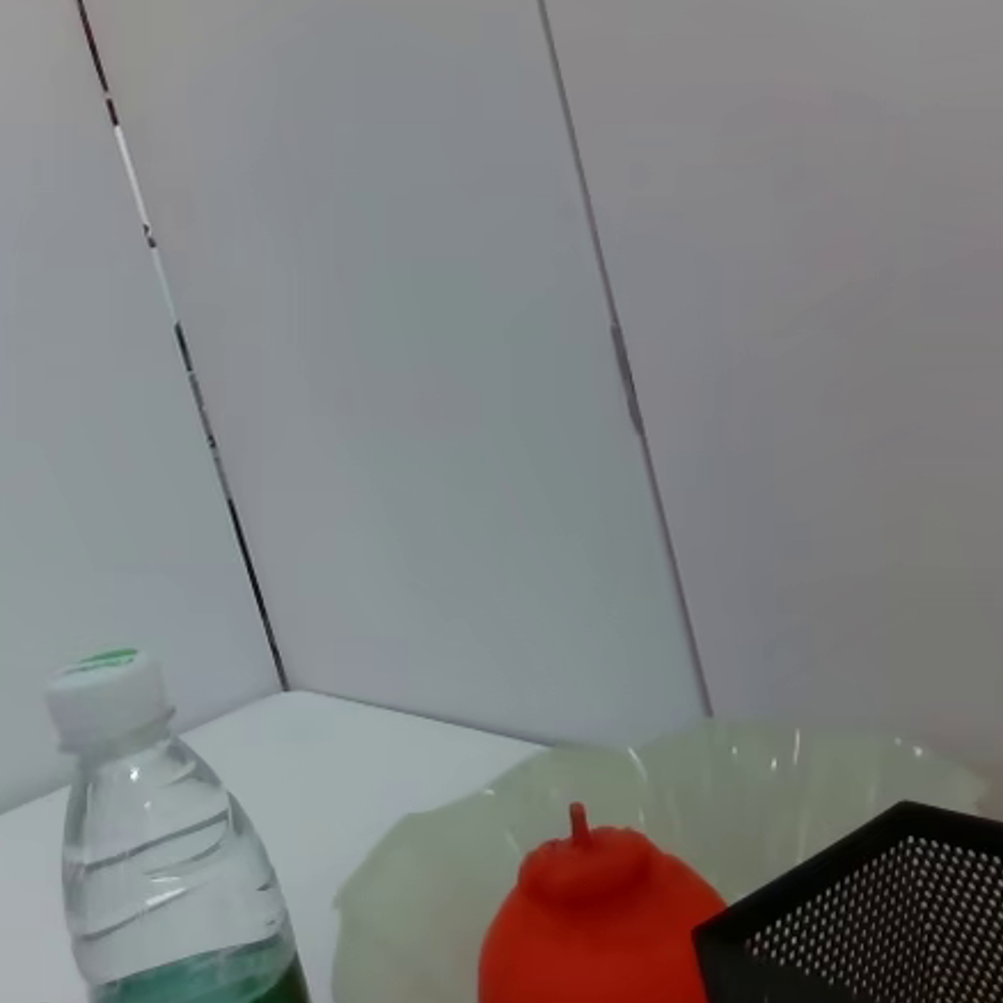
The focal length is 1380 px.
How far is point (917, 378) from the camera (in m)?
0.475
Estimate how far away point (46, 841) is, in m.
0.799
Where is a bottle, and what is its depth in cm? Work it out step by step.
Position in the image: (172, 896)
Opposite edges: (65, 907), (263, 851)
Size in the image = √((263 - 65)² + (907 - 851)²) = 206 px
Actual size ≈ 5.7 cm
Distance = focal length × actual size / size in the image = 1380 × 5.7 / 206 = 38.2 cm
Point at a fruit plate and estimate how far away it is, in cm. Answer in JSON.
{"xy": [795, 788], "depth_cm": 51.4}
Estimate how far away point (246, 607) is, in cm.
95.6
